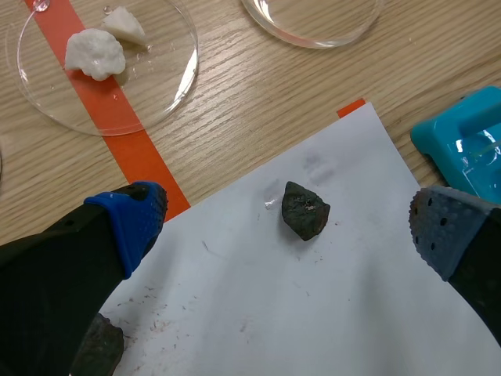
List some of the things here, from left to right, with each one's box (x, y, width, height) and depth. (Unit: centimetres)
- clear glass dish: [5, 0, 194, 136]; 16.1 cm
- white rock: [65, 29, 61, 52]; 14.5 cm
- dark rock: [71, 313, 53, 63]; 12.2 cm
- white paper sheet: [102, 104, 399, 272]; 14.7 cm
- white rock: [102, 6, 45, 39]; 15.1 cm
- clear glass dish: [242, 0, 142, 49]; 18.0 cm
- dark rock: [282, 182, 48, 59]; 14.4 cm

